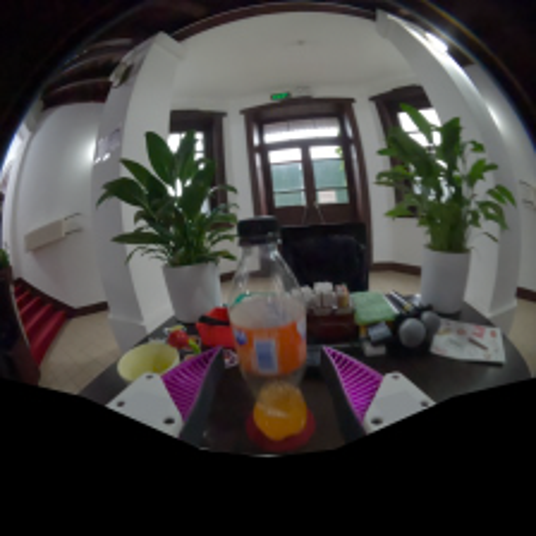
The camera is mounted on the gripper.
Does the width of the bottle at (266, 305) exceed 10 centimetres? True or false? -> False
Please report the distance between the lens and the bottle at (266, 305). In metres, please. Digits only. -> 0.139
